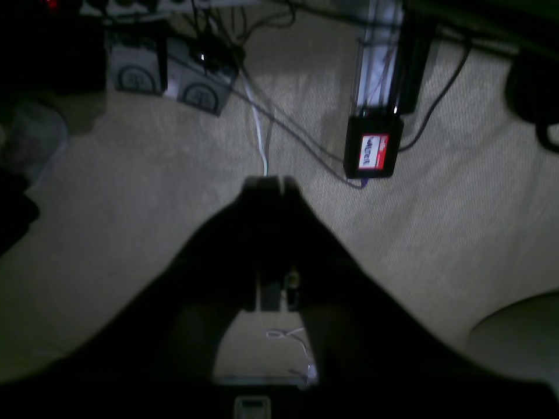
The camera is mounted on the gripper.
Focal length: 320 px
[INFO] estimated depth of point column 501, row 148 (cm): 74
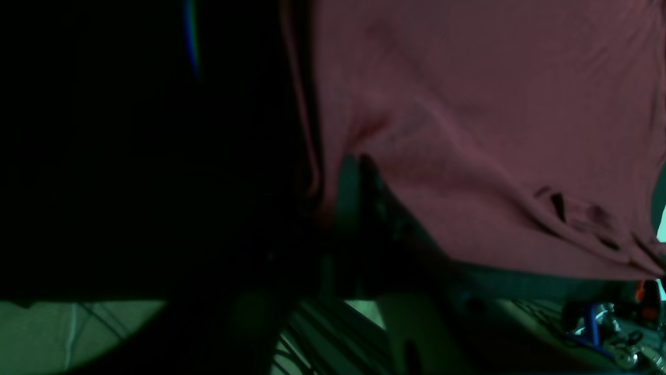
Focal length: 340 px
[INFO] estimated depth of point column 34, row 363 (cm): 72
